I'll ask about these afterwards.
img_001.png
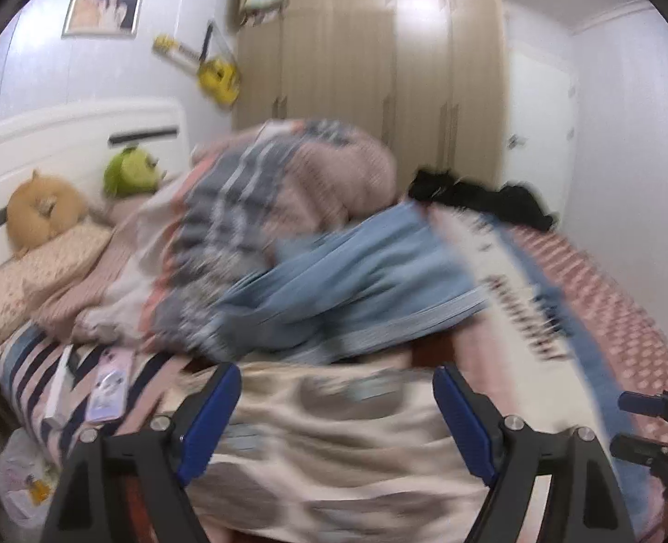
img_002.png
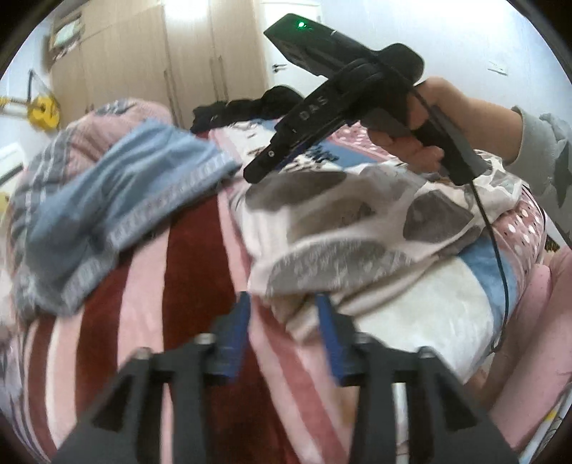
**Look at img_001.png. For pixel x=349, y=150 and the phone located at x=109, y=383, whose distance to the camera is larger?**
Looks like pixel x=349, y=150.

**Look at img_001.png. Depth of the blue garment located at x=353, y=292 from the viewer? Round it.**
The blue garment located at x=353, y=292 sits about 34 centimetres away.

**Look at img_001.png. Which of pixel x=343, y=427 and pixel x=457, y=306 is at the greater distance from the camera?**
Pixel x=457, y=306 is farther.

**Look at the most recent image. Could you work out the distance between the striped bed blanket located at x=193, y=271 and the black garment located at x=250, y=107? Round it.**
Around 108 centimetres.

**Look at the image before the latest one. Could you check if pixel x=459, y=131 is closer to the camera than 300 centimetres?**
Yes

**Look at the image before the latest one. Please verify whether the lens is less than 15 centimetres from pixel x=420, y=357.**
No

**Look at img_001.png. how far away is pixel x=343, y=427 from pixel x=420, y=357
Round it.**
Roughly 17 centimetres.

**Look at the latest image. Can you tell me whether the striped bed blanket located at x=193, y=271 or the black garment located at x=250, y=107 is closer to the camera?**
The striped bed blanket is closer to the camera.

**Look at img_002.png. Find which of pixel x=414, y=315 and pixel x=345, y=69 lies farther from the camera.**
Pixel x=414, y=315 lies farther out.

